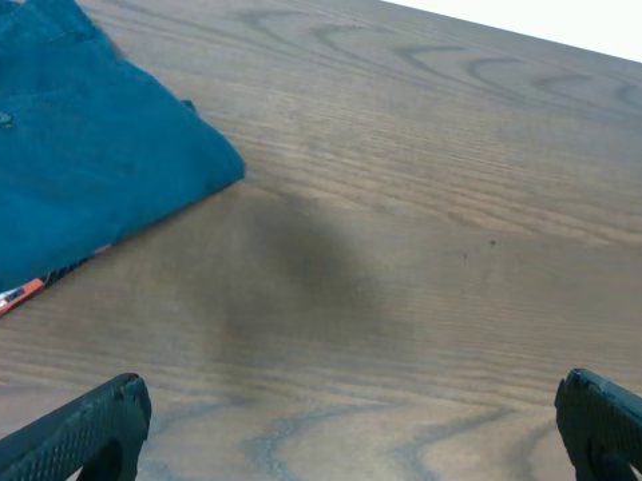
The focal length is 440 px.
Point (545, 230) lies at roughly 45.4 cm from the camera.
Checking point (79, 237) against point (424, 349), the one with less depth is point (79, 237).
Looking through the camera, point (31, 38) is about 38.2 cm away.
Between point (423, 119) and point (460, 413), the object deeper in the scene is point (423, 119).
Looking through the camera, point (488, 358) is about 37.7 cm away.
